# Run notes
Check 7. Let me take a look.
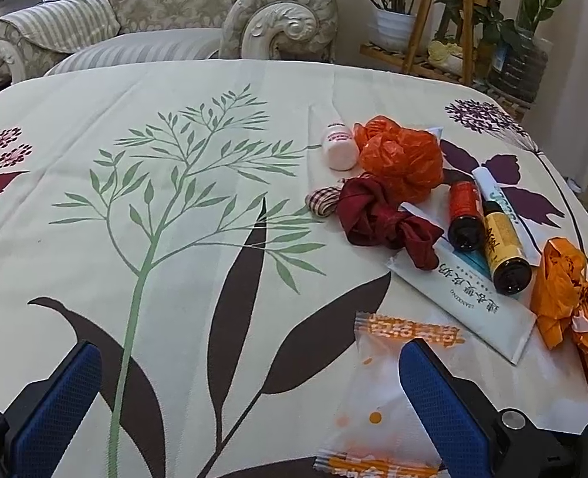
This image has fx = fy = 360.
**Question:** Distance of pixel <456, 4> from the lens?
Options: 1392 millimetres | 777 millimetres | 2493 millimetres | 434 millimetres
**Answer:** 777 millimetres

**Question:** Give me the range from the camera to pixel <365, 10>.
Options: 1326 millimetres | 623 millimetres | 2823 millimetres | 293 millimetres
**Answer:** 1326 millimetres

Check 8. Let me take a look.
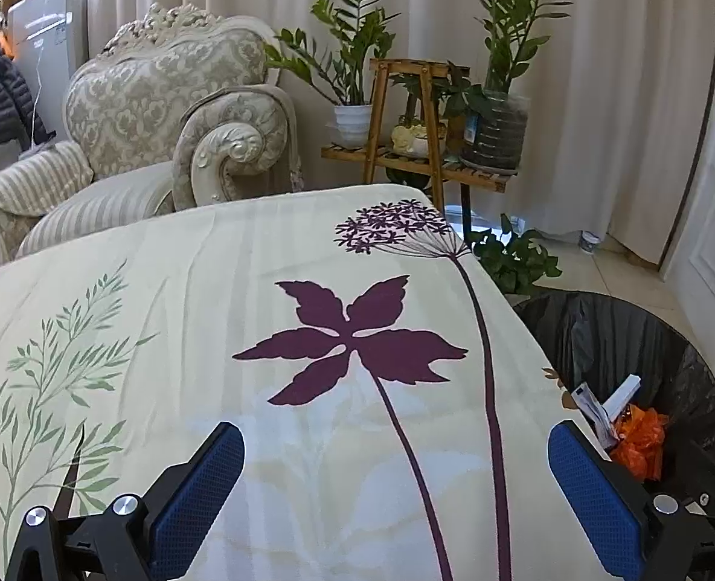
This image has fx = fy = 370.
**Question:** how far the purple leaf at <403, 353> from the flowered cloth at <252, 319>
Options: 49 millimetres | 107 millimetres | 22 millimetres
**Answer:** 107 millimetres

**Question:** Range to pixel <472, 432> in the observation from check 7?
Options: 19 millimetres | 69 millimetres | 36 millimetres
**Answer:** 69 millimetres

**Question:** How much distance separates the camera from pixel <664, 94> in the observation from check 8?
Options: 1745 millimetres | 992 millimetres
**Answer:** 992 millimetres

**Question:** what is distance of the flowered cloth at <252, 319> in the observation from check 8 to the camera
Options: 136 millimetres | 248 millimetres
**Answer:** 248 millimetres

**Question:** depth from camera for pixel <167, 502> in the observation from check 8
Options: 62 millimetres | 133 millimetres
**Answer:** 62 millimetres

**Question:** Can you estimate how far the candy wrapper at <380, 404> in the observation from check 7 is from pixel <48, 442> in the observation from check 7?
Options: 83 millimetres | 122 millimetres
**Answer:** 122 millimetres

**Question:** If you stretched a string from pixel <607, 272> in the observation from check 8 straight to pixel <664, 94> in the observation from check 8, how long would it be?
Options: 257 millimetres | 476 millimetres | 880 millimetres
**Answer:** 880 millimetres

